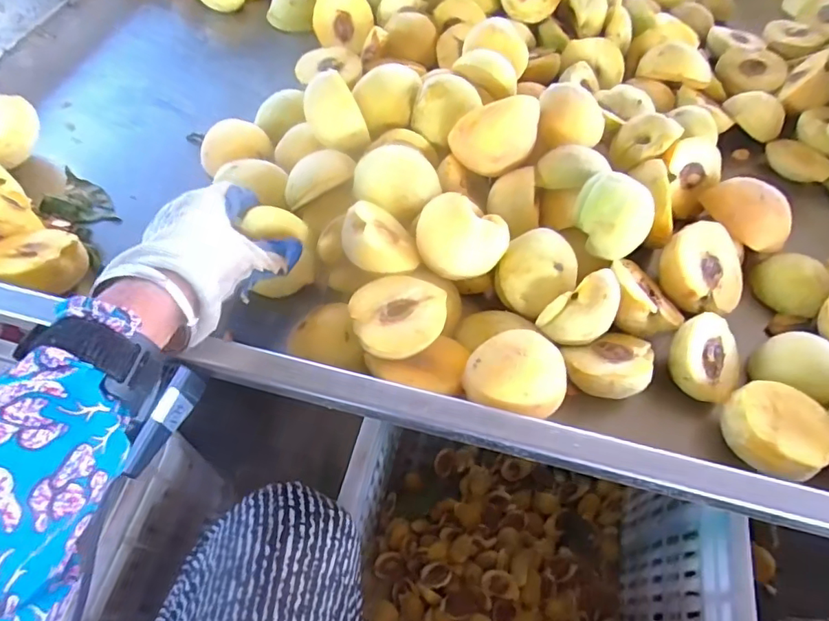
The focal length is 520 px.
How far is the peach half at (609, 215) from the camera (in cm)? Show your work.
Edges: (613, 171), (613, 260)
Actual size ≈ 6.9 cm
Size in pixels = 260 - 171 = 89 px
Distance = focal length · actual size / size in pixels = 520 · 6.9 / 89 = 40.3 cm
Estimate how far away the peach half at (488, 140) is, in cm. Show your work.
Edges: (448, 135), (537, 135)
Actual size ≈ 7.2 cm
Size in pixels = 537 - 448 = 89 px
Distance = focal length · actual size / size in pixels = 520 · 7.2 / 89 = 42.1 cm
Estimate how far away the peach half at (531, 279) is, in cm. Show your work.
Edges: (499, 299), (570, 245)
Actual size ≈ 6.6 cm
Size in pixels = √((570 - 499)² + (299 - 245)²) = 89 px
Distance = focal length · actual size / size in pixels = 520 · 6.6 / 89 = 38.6 cm
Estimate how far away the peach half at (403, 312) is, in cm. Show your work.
Edges: (347, 307), (447, 307)
Actual size ≈ 7.0 cm
Size in pixels = 447 - 347 = 100 px
Distance = focal length · actual size / size in pixels = 520 · 7.0 / 100 = 36.4 cm
